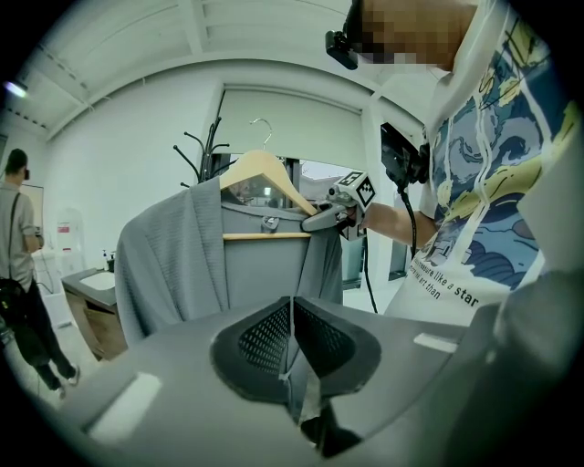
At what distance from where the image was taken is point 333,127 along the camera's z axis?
112.0 cm

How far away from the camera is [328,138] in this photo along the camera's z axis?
1.12 meters

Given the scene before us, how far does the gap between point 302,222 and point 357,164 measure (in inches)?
50.52

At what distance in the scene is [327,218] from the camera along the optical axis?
27.8cm

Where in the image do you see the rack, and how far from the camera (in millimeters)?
(205, 150), 632 millimeters

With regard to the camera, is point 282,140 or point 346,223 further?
point 282,140

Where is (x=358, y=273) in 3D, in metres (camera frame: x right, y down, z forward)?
(0.779, 0.487, 1.495)

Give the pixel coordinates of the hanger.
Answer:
(265, 174)

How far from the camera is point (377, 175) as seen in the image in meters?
1.12

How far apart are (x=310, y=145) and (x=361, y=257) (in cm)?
130.4

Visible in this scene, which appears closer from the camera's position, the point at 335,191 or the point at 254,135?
the point at 335,191

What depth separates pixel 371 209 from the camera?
1.054 feet

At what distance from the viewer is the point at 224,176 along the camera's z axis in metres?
0.20

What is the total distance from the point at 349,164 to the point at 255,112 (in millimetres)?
986

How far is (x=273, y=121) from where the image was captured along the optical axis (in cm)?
101.3

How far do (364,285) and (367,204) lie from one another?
4.316 ft

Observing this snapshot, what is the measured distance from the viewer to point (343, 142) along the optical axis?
3.782 feet

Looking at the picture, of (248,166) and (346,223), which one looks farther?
(346,223)

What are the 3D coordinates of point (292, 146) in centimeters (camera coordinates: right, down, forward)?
(0.5, -73.5, 107.2)
